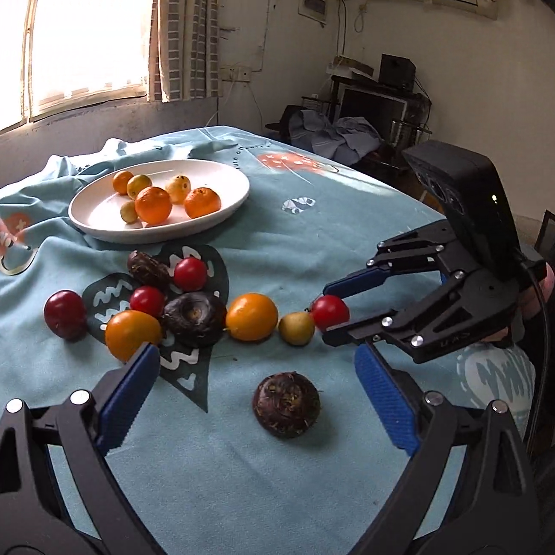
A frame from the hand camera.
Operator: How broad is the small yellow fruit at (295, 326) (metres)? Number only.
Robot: 0.026
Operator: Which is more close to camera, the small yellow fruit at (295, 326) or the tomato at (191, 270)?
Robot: small yellow fruit
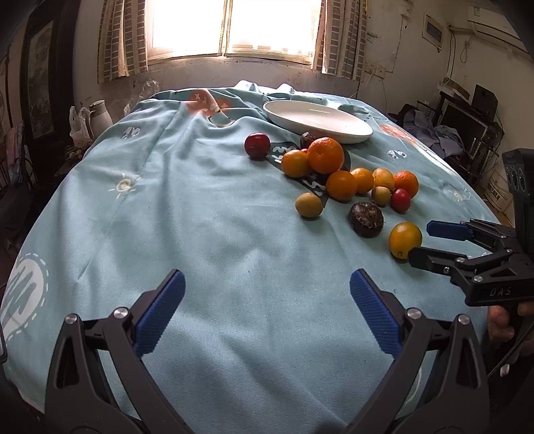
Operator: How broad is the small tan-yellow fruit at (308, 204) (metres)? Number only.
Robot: 0.027
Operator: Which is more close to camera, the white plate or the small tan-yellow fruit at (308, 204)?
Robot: small tan-yellow fruit
